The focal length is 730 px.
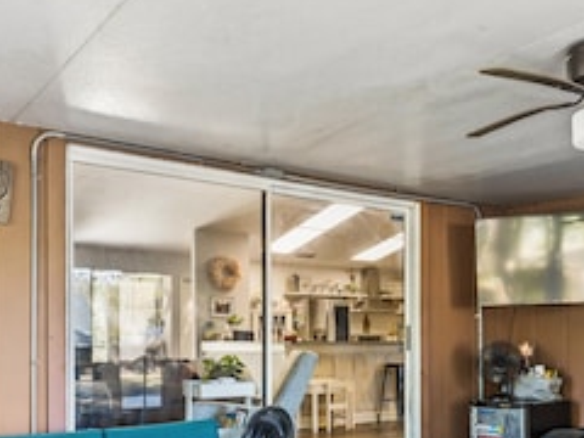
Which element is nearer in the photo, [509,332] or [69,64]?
[69,64]

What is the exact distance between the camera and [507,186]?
5.45 m

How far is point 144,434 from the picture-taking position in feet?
13.0

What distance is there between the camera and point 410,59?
122 inches

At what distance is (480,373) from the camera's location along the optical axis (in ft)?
19.5

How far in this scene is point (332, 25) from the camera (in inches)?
111

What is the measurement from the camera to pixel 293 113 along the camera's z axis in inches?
152

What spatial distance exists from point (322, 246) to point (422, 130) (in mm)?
5120

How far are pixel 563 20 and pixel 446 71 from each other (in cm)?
64

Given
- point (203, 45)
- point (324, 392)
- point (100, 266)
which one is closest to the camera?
point (203, 45)

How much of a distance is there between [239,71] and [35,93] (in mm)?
1039

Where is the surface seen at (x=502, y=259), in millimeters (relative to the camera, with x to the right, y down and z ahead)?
(1690, 323, 5640)

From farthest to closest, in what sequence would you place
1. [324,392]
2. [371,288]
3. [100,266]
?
[371,288] > [324,392] > [100,266]

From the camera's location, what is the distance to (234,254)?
5.02 meters

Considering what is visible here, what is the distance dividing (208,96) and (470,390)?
3.60 metres

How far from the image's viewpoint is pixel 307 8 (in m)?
2.69

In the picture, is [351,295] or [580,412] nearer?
[580,412]

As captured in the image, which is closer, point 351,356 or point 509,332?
point 509,332

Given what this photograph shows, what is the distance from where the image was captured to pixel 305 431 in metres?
8.01

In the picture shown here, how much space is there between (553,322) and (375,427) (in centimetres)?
356

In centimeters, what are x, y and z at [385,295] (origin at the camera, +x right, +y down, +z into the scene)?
(131, 106, 981)

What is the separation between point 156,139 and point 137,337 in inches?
46.5

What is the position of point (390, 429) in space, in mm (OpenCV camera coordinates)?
(1181, 2509, 8319)
